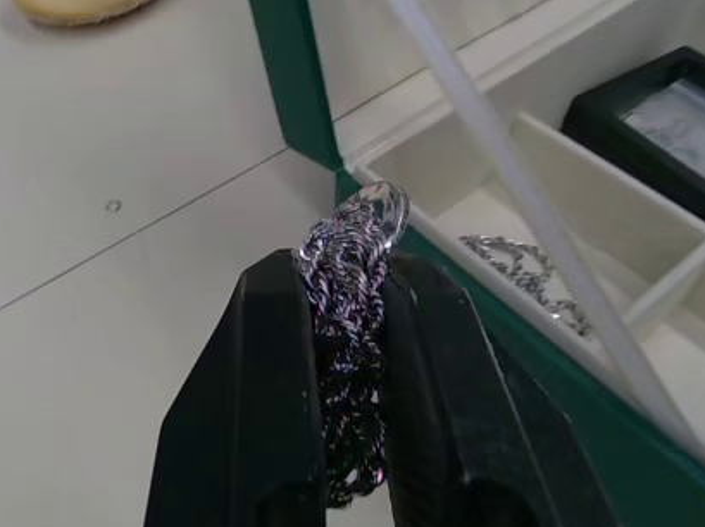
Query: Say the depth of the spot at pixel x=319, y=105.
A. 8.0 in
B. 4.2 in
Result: A
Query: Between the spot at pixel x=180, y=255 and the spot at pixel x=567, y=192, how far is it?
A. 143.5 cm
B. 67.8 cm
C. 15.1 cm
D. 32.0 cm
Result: C
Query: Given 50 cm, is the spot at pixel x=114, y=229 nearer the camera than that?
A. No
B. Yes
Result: B
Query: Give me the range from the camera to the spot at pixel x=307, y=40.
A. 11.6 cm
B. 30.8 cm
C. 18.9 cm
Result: C
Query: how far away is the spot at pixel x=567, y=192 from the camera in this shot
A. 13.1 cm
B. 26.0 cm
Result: B
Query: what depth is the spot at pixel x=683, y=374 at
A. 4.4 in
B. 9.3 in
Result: B
